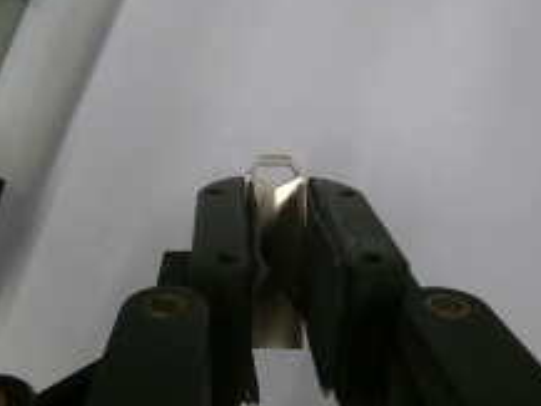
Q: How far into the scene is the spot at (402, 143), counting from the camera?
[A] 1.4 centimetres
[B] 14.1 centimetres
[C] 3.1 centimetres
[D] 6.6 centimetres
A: B
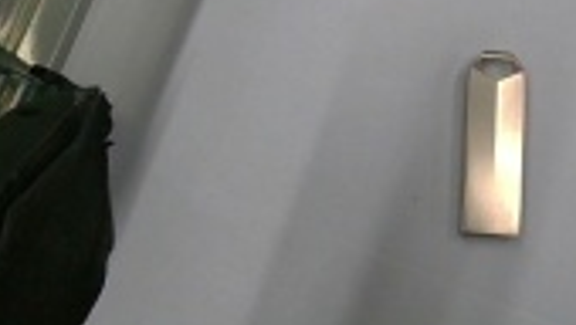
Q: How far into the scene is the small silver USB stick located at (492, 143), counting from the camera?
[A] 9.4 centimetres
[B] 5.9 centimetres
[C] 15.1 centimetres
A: C
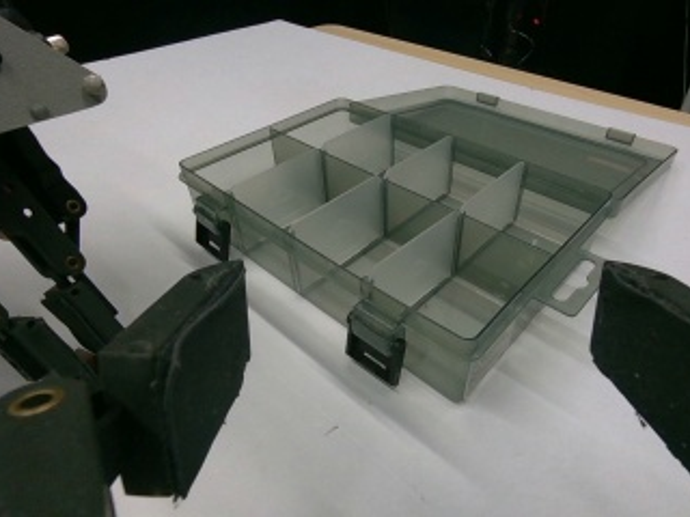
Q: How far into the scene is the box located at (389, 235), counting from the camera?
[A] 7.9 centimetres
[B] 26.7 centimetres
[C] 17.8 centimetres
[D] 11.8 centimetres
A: B
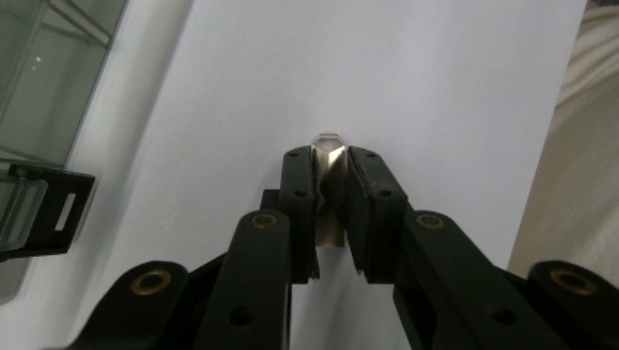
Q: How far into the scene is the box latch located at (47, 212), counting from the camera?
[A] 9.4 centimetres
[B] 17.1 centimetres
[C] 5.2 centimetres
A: A
